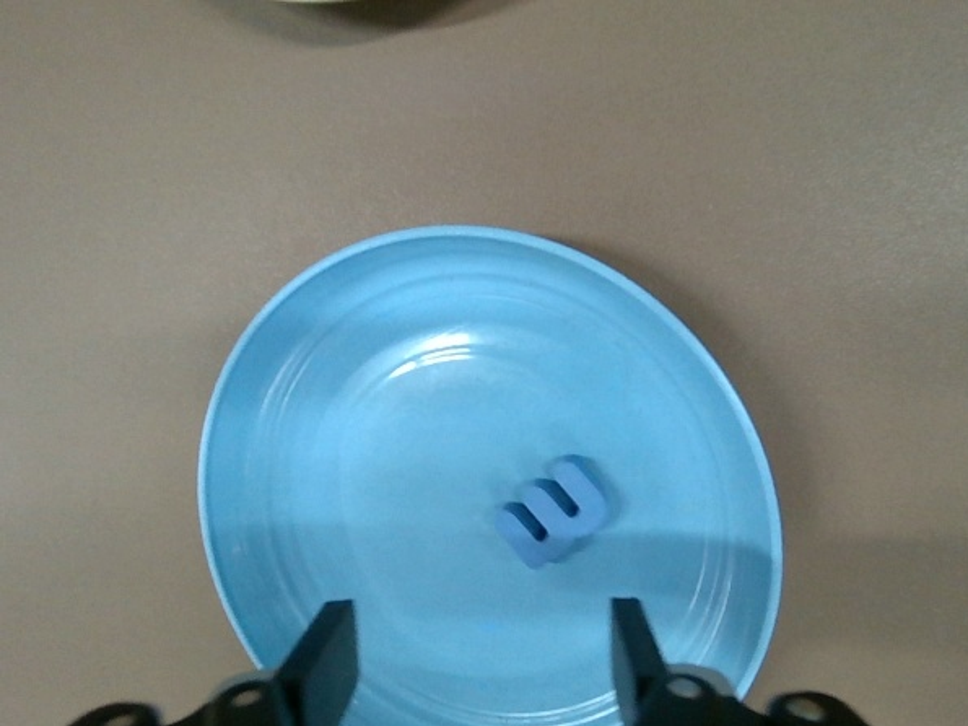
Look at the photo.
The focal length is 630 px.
Input: how far up or down should you move the gripper, in its own frame, to line up on the blue plate located at (417,378)?
Options: 6 centimetres up | 6 centimetres down
Output: 6 centimetres up
Input: which way to nudge the arm for the blue plate located at (417,378), left or right
Options: left | right
Output: left
Input: Depth estimate for the blue plate located at (417,378), please.
Options: 10 centimetres | 22 centimetres
Output: 22 centimetres
